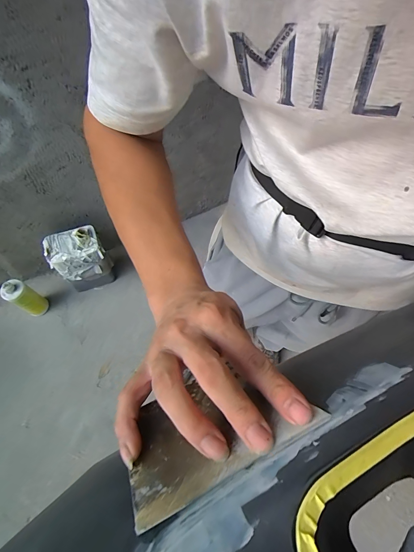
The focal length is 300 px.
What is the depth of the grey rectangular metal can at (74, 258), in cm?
121.7
